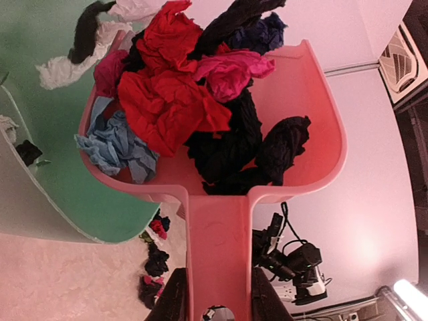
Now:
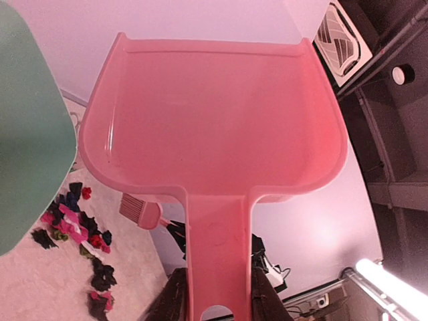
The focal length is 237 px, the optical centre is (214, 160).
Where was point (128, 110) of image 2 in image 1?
[298, 100]
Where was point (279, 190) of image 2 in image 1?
moved
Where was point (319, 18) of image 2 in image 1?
[390, 33]
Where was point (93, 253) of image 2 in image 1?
[153, 238]
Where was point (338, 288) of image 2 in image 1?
[371, 305]
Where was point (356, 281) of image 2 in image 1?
[391, 300]
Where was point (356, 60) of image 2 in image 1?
[413, 78]
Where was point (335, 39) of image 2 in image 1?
[394, 54]
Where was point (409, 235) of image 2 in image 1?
out of view
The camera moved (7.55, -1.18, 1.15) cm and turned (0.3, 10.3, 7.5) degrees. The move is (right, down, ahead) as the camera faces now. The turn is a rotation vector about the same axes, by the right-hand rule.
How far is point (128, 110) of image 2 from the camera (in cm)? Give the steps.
In image 1: (298, 100)
Lens distortion: too large to triangulate
Depth ≈ 13.7 cm
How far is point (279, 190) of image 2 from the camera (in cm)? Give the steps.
In image 1: it moved, so can't triangulate
Depth ≈ 9.1 cm
